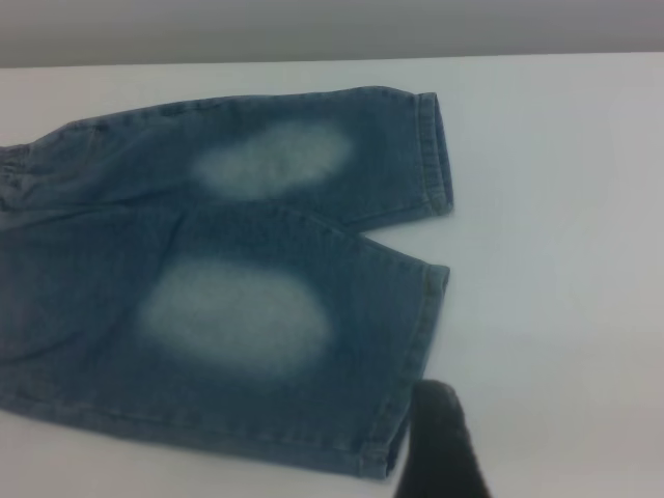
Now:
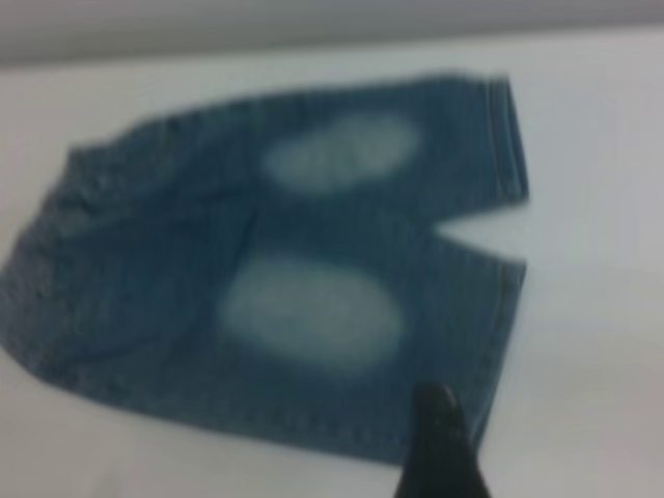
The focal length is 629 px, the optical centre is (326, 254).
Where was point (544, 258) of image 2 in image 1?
[467, 264]
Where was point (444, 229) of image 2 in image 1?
[372, 236]
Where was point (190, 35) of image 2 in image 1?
[125, 42]
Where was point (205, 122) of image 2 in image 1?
[136, 126]
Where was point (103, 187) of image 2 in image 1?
[24, 188]
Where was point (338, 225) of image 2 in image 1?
[268, 230]
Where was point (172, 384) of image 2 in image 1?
[88, 389]
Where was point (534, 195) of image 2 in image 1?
[459, 204]
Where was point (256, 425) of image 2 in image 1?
[175, 430]
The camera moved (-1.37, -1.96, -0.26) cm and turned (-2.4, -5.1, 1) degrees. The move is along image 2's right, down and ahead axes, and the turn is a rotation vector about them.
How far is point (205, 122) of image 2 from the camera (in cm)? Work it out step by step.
In image 1: (136, 126)
Lens distortion: small
With the camera's turn undone = (136, 126) rotated by (2.4, 5.1, -1) degrees = (192, 104)
Shift in y = 104 - 122 = -18 px
Pixels from centre = 104 - 254 = -150 px
Depth = (focal length * move down - pixels from centre * move ahead) / shift = (629 * (-1.96) - (-150) * (-0.26)) / (-18) = (-1232.84 - 39) / (-18) = -1271.84 / (-18) = 70.7 cm
